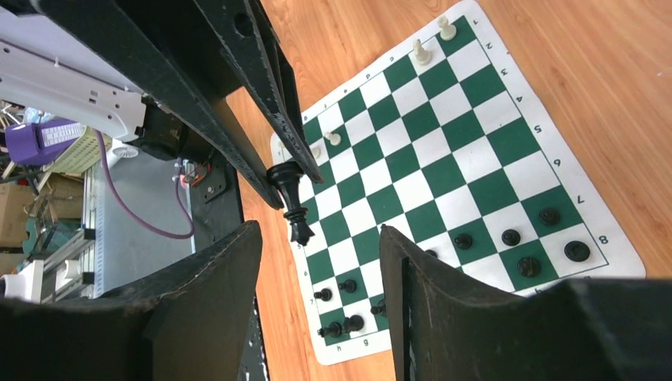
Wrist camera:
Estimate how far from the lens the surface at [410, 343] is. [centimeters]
9 cm from the camera.

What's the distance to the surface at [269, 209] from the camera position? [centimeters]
Somewhere near 51 cm.

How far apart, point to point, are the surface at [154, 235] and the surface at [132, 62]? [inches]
About 25 in, straight-line.

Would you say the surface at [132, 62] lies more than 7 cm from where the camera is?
yes

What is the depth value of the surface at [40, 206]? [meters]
2.98 m.

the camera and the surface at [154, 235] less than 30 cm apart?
no

